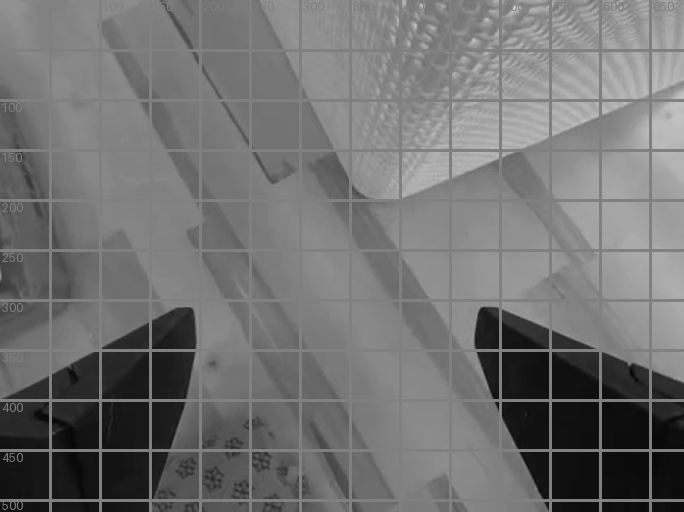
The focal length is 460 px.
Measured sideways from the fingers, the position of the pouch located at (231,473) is 4 cm left.
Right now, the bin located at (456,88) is 8 cm from the gripper tips.
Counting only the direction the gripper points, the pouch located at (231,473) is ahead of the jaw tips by 7 cm.
